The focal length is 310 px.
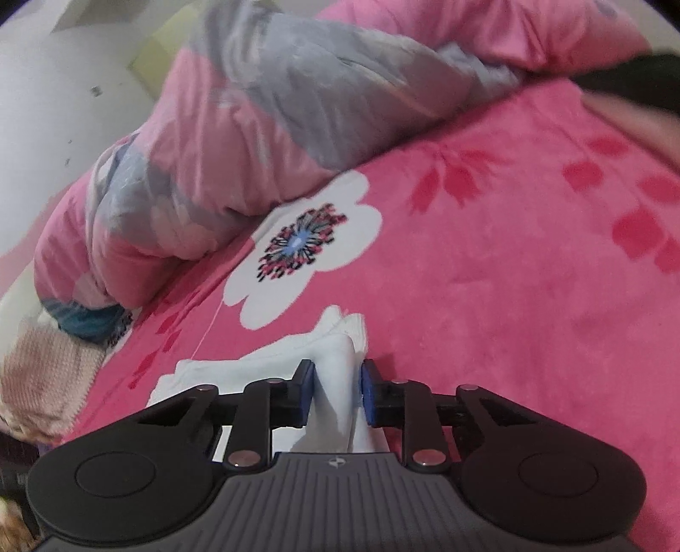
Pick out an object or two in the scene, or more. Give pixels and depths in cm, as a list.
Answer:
- white garment [335, 373]: 13.2 cm

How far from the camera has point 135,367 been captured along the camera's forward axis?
1.403 ft

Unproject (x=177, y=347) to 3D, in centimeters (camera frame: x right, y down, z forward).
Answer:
(-22.0, 7.8, 38.7)

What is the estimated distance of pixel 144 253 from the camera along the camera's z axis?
469 millimetres

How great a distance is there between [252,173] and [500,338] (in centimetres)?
40.0

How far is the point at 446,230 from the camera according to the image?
0.258m

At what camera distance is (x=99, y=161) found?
428 millimetres

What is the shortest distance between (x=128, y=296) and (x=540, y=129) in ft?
2.386

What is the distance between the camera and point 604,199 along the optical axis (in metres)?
0.177

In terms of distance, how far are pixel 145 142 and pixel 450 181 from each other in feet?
1.418

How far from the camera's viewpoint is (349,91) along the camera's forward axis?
352mm

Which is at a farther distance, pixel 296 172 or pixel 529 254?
pixel 296 172

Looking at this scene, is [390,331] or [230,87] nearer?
[390,331]

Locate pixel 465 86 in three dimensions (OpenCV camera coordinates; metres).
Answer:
(0.183, -0.295, 0.364)

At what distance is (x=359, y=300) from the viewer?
0.850 feet

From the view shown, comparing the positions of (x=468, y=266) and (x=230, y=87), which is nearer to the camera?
(x=468, y=266)

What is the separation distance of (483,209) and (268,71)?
0.352 meters

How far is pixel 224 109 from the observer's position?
1.245 ft
